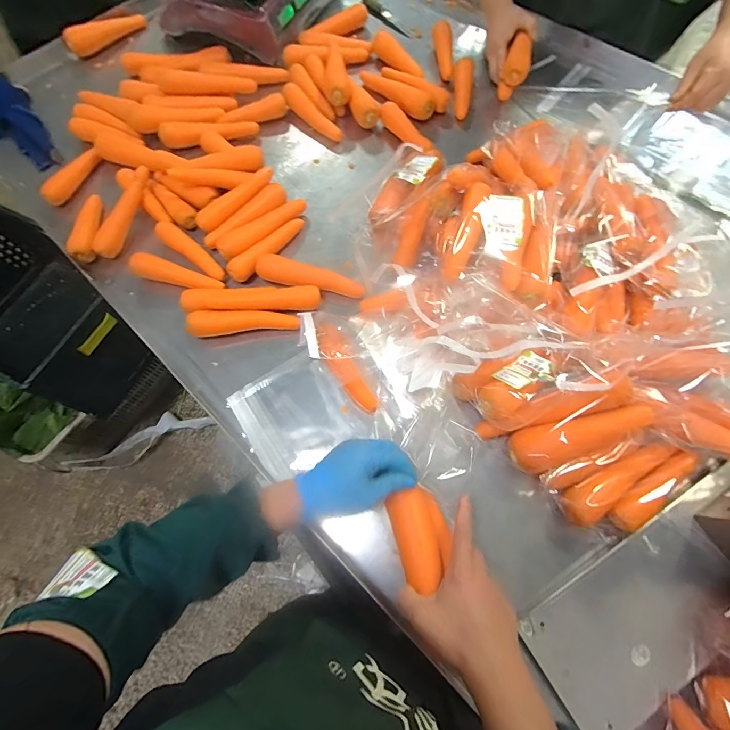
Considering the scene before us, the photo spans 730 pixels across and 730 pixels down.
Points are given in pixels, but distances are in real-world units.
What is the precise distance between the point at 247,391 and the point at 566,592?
50.1cm

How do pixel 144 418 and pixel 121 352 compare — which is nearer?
pixel 121 352

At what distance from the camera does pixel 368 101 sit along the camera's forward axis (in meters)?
0.759

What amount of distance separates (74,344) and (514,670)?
111.1cm

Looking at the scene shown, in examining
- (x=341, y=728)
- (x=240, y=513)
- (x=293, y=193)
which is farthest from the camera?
(x=293, y=193)

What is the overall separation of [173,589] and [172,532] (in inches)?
1.91

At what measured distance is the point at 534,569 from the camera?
1.567ft

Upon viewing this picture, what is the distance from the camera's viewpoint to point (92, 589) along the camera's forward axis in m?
0.316

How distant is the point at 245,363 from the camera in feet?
1.984

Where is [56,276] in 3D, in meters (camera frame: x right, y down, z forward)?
(-1.079, -0.312, 1.332)

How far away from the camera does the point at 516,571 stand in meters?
0.476

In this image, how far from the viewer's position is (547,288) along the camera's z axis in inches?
21.22

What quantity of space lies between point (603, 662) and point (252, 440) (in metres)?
0.507

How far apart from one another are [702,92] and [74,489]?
198.4 centimetres

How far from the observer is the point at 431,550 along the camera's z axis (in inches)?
16.42

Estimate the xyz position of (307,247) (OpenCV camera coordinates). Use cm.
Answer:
(-10.4, -21.2, 68.8)

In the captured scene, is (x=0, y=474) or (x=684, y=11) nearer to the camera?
(x=0, y=474)

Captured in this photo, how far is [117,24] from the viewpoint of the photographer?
90.1cm

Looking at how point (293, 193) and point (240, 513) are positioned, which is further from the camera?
point (293, 193)

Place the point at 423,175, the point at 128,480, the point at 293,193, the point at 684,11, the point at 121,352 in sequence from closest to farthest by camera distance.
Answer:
1. the point at 423,175
2. the point at 293,193
3. the point at 121,352
4. the point at 128,480
5. the point at 684,11

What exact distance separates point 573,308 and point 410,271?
0.232m

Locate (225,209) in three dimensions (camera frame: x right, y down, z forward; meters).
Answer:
(-0.249, -0.278, 0.680)

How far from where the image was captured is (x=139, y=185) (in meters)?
0.693
